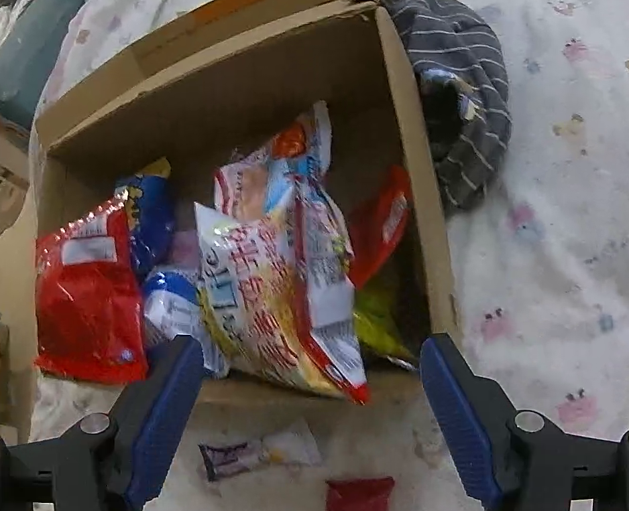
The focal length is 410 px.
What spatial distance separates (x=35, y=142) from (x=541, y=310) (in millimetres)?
620

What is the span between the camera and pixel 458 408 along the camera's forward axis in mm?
86

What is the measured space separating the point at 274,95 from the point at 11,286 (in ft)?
6.351

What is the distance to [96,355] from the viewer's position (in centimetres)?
23.5

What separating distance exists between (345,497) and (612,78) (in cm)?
33.3

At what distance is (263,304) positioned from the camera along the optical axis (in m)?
0.161

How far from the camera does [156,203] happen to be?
31.1 cm

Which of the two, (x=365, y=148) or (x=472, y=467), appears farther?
(x=365, y=148)

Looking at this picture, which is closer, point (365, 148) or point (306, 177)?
point (306, 177)

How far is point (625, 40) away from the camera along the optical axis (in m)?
0.215

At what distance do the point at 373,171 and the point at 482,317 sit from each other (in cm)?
12.1

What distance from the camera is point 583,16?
0.788ft

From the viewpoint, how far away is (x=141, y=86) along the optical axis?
0.242 metres

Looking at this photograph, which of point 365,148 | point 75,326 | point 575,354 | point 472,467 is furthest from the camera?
point 365,148

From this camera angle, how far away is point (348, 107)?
275 mm

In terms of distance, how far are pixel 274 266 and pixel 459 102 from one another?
0.150 metres

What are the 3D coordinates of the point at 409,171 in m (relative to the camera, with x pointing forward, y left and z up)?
(0.163, -0.039, 0.034)

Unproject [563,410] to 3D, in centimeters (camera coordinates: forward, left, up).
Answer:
(18.1, -13.3, -8.5)

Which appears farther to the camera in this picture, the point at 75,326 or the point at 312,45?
the point at 75,326

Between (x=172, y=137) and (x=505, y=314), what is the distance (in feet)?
0.858

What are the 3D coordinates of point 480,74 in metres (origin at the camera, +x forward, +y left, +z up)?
(0.231, -0.107, 0.115)

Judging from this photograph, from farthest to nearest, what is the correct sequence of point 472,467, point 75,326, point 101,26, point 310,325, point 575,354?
point 101,26 → point 75,326 → point 575,354 → point 310,325 → point 472,467

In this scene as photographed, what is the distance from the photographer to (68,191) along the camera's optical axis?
298 millimetres
